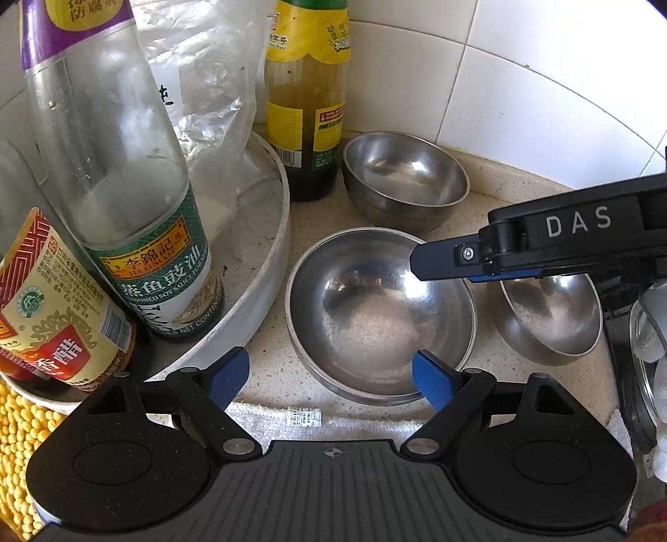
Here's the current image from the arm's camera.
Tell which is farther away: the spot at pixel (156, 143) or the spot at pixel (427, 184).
The spot at pixel (427, 184)
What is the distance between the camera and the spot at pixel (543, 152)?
0.280 m
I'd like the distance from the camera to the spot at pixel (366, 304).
0.197 m
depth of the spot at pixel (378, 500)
0.044 m
